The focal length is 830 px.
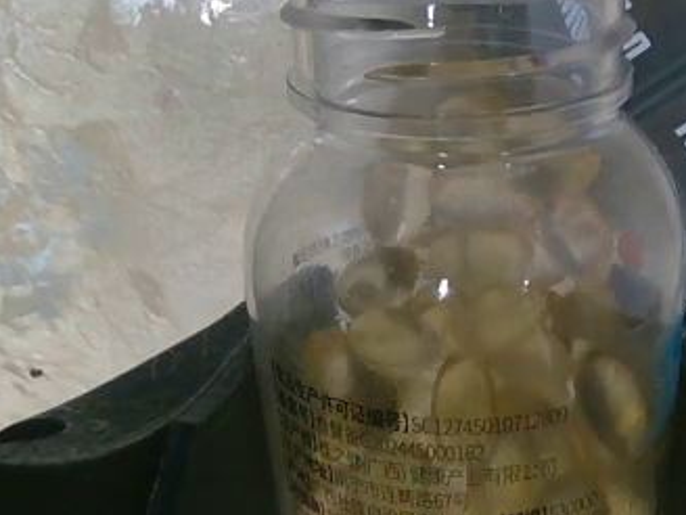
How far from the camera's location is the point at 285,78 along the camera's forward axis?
0.160 meters

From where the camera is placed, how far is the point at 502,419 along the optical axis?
0.087m

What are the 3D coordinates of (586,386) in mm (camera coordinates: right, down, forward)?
(26, 14, 88)

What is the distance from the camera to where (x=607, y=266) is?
89 millimetres

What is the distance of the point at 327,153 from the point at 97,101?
88 millimetres

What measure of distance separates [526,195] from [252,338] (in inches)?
1.55

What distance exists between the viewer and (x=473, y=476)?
0.089m

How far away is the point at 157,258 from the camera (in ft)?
0.632

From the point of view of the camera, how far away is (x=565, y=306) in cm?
8.7

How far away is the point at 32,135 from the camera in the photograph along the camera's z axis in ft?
0.578

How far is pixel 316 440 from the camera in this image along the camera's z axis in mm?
95

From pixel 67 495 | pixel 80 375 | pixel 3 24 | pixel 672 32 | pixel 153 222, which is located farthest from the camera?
pixel 80 375

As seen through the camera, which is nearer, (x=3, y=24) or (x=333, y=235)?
(x=333, y=235)

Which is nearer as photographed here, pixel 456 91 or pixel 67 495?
pixel 67 495

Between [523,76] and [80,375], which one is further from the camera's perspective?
[80,375]

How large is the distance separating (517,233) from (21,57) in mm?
117

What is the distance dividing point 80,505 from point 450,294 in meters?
0.041

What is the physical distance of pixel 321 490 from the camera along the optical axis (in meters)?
0.098

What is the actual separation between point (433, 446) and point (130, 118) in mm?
108

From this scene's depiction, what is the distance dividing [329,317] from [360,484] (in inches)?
0.73

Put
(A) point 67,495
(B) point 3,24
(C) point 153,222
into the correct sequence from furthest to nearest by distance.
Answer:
(C) point 153,222
(B) point 3,24
(A) point 67,495

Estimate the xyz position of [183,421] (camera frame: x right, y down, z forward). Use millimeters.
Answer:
(-14, 15, 81)

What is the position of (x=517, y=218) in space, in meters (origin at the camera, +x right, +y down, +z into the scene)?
(0.019, -0.004, 0.087)
